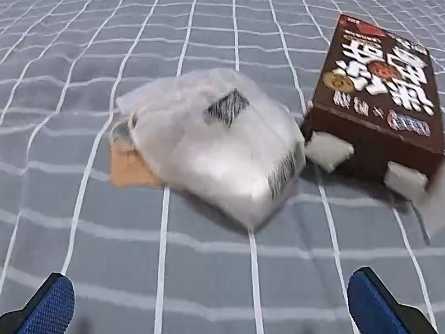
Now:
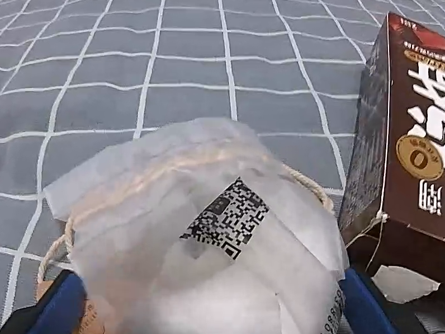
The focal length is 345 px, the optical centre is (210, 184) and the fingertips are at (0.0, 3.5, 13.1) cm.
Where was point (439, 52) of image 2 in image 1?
[372, 36]
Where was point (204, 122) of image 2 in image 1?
[218, 70]
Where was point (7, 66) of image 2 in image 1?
[81, 43]
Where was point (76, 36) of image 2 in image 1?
[131, 28]
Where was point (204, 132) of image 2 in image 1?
[218, 75]
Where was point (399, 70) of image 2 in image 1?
[337, 44]
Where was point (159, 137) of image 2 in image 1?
[191, 76]
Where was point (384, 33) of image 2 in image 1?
[336, 27]
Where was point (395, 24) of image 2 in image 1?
[342, 21]
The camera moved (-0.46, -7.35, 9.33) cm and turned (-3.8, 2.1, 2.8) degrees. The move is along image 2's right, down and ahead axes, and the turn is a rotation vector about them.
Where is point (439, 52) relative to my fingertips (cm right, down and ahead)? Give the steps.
Match in image 1: (372, 36)
Lens distortion: too large to triangulate
Estimated depth ~ 15.0 cm
Right of the camera ~ 12.7 cm
Down from the camera ~ -7.3 cm
Offset = (right, down, depth) - fingertips = (12.7, -7.3, 15.0) - (0.0, 3.5, 13.1) = (12.7, -10.8, 1.9) cm
Between the fingers? no
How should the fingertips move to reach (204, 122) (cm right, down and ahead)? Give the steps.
Match in image 1: (218, 70)
Lens distortion: too large to triangulate
Estimated depth ~ 14.4 cm
Right of the camera = (x - centre x) * depth / focal length = (204 - 210) * 14.4 / 345 = -0.3 cm
Down from the camera = (y - centre y) * depth / focal length = (122 - 184) * 14.4 / 345 = -2.6 cm
Offset = (right, down, depth) - fingertips = (-0.3, -2.6, 14.4) - (0.0, 3.5, 13.1) = (-0.3, -6.1, 1.3) cm
Between the fingers? no
